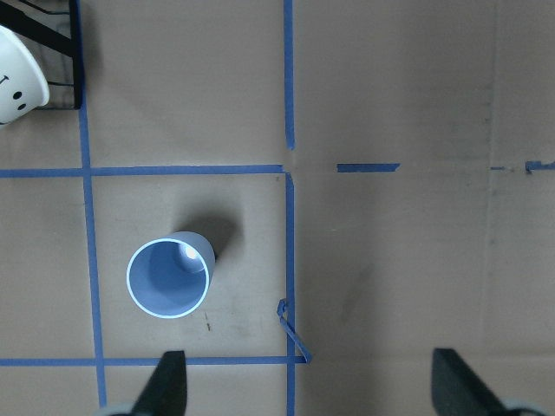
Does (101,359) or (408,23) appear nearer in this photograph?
(408,23)

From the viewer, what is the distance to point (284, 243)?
1.596ft

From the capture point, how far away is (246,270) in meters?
0.491

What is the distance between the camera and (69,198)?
47.9 cm

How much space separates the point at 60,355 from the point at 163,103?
0.341 m

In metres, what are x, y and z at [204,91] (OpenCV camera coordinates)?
(-0.089, -0.134, 0.464)

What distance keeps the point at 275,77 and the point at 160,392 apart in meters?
0.403

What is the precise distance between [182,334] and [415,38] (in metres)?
0.450

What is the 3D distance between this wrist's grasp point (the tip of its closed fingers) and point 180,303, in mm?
285

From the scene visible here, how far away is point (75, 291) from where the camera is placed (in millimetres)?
493

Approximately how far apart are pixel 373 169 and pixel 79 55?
364mm

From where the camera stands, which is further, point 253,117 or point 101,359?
point 101,359

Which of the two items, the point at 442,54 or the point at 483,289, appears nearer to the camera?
the point at 442,54

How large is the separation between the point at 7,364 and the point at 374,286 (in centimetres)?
47.2

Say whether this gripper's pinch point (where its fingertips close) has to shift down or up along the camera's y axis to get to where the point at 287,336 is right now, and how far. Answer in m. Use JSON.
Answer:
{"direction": "down", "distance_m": 0.103}

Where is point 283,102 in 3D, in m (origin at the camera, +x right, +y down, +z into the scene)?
(0.002, -0.122, 0.466)

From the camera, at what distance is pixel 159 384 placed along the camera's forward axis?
0.391 feet

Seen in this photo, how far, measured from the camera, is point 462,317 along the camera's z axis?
0.498 m

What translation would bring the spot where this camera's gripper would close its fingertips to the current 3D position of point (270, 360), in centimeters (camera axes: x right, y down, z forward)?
(-2.5, 13.5, 34.3)

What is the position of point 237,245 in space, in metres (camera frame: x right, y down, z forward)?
(-0.054, 0.047, 0.487)

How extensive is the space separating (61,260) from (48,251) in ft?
0.058

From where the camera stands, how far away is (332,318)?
1.633 feet

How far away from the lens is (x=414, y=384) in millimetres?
509

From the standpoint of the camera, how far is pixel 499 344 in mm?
502

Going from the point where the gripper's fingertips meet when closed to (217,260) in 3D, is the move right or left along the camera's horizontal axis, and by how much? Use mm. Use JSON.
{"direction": "left", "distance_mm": 90}
